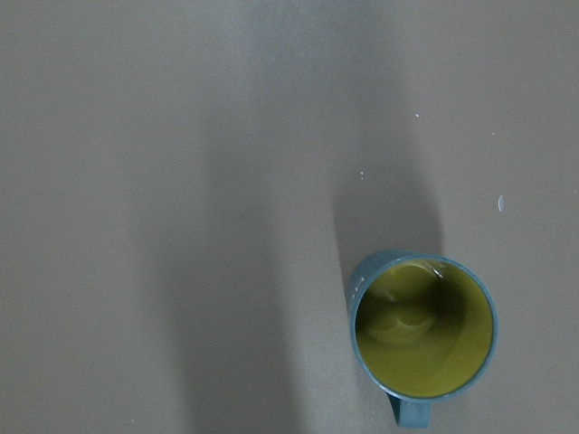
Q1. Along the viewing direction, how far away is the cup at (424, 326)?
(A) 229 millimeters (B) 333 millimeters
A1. (B)

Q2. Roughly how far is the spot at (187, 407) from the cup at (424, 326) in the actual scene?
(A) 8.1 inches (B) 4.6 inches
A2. (A)

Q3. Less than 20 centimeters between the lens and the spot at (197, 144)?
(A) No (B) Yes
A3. (A)

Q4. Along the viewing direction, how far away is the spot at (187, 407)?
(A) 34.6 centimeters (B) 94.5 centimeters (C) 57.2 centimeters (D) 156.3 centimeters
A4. (A)

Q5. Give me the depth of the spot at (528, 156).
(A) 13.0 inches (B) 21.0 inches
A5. (A)

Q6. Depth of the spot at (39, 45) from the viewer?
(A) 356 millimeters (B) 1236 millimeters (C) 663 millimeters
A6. (A)

